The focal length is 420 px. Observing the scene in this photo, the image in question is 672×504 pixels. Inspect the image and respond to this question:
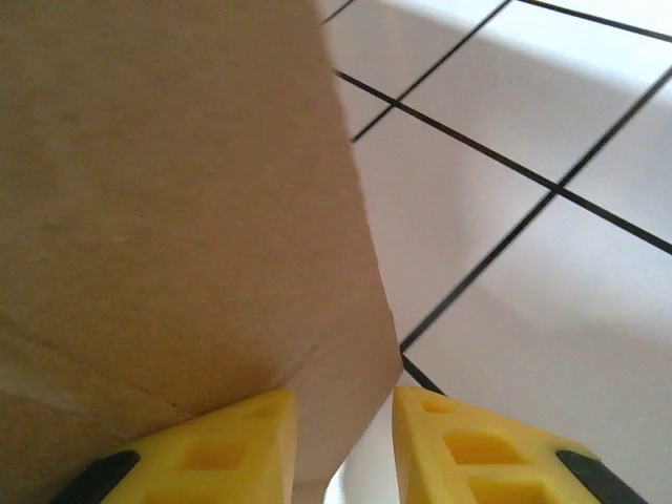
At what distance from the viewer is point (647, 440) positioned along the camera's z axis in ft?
0.425

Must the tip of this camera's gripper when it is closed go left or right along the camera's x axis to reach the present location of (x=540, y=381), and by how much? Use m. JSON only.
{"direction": "right", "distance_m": 0.070}

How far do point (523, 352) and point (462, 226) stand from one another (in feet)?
0.195

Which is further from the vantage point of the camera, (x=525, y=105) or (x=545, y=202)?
(x=525, y=105)

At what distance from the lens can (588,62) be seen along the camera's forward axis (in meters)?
0.205

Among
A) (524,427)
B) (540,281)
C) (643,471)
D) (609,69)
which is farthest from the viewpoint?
(609,69)

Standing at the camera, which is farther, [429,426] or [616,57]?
[616,57]

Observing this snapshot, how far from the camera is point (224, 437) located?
7.0 centimetres

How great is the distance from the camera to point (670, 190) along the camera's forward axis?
16.4cm

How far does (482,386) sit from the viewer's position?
0.151 m

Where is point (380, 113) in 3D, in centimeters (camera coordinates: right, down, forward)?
(2.5, -7.9, 23.1)

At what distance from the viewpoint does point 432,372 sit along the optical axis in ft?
0.520

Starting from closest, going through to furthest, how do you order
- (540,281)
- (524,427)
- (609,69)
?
(524,427) → (540,281) → (609,69)

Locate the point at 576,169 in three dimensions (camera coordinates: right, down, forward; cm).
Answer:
(10.5, -3.8, 18.0)

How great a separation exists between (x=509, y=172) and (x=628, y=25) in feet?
0.346

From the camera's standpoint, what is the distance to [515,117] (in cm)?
20.2

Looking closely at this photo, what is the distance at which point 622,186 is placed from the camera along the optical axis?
17.0 cm

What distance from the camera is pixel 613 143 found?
180 mm

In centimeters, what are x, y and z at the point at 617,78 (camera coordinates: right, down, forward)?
(13.4, -8.5, 19.5)

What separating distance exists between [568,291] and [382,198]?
0.090 meters

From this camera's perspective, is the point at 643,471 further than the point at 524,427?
Yes

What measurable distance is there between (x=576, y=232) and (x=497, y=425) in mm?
125

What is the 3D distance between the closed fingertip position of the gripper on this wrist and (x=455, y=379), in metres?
0.076

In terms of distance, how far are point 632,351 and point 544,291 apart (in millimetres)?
34

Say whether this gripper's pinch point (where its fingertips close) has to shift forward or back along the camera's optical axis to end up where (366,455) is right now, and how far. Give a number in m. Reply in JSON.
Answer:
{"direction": "forward", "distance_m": 0.059}

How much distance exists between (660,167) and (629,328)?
0.239 ft

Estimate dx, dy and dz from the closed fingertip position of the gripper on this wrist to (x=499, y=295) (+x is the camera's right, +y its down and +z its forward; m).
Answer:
(0.063, -0.019, 0.071)
